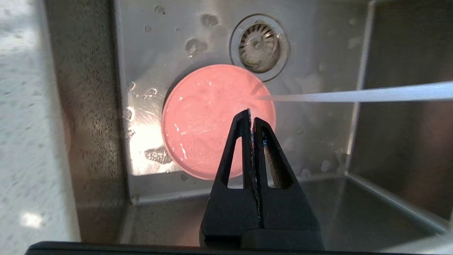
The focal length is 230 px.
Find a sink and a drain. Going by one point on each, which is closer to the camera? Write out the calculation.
Sink: at (92, 106), depth ≈ 23.4 cm
Drain: at (259, 44), depth ≈ 41.6 cm
Compare the depths: 23.4 < 41.6
Answer: sink
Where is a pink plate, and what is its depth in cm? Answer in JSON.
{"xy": [208, 120], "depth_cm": 39.0}
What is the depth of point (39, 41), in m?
0.15
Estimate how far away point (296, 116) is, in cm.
46.1
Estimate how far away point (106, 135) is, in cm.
28.1
